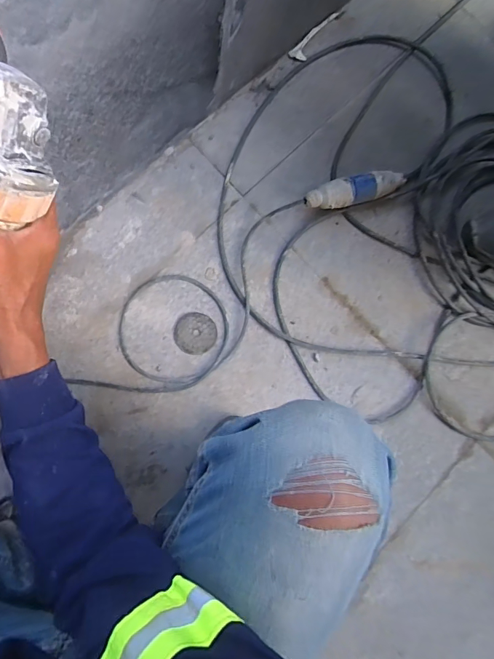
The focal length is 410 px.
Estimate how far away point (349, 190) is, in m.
0.69
